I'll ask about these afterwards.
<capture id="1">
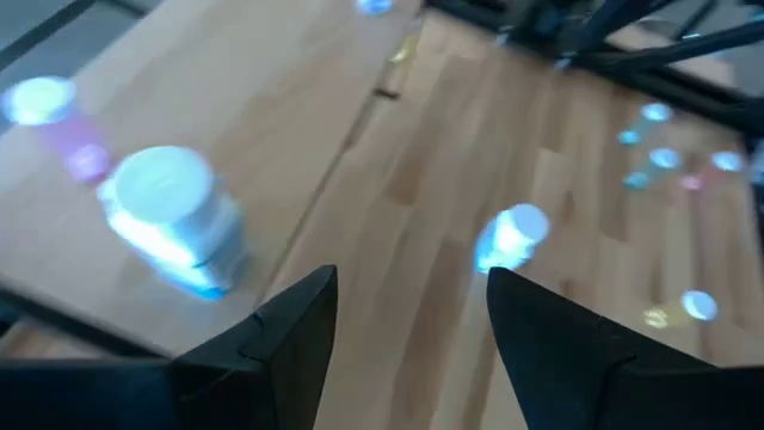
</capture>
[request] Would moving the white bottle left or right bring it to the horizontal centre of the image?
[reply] Right
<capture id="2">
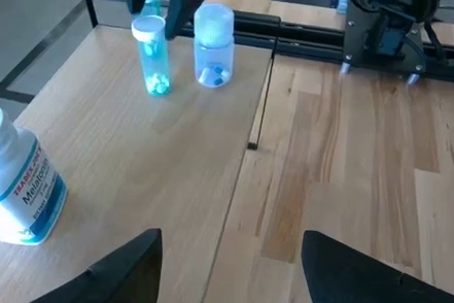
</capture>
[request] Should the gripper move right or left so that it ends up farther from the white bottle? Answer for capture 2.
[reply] Right
